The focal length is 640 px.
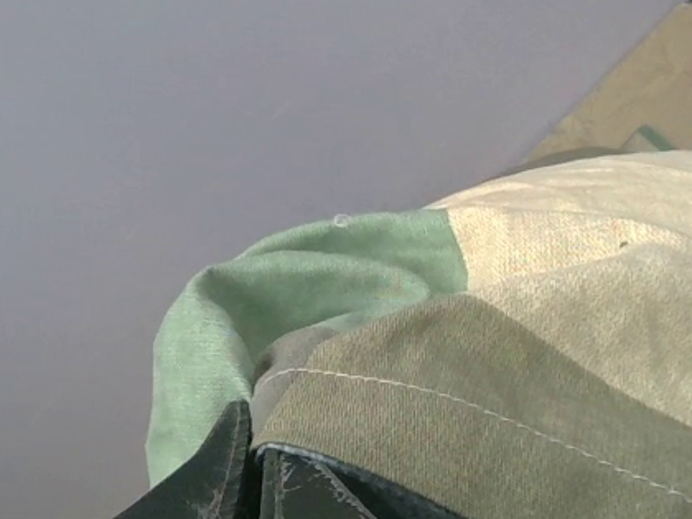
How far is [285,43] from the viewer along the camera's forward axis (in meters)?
0.57

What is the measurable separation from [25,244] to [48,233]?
0.069 feet

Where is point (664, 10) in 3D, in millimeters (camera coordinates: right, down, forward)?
(390, -304, 834)

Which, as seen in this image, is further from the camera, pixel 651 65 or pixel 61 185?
pixel 651 65

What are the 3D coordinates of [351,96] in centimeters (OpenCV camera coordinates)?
(0.4, -15.8, 63.9)

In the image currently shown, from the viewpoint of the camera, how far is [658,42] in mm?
820

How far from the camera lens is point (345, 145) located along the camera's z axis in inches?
26.13

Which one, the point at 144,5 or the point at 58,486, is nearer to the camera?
the point at 144,5

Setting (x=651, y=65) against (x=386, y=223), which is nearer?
(x=386, y=223)

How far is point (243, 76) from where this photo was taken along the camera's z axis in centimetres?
56.5

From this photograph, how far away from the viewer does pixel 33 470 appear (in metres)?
0.63

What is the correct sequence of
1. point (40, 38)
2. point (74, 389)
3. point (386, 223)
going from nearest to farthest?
point (386, 223) < point (40, 38) < point (74, 389)

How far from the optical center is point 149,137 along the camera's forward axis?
0.54 m

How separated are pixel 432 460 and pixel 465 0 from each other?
61.6 cm

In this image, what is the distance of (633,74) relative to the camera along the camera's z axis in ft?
2.65

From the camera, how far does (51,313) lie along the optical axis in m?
0.56

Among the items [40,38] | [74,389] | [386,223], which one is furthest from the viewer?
[74,389]

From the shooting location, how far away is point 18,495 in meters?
0.64

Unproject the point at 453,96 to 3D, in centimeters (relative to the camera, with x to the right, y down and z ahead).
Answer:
(11.5, -17.4, 71.3)

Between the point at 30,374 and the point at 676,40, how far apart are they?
81.6 centimetres

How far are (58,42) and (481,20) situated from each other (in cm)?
42.1

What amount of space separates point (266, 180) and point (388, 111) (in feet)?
0.49

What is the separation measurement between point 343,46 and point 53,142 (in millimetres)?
274
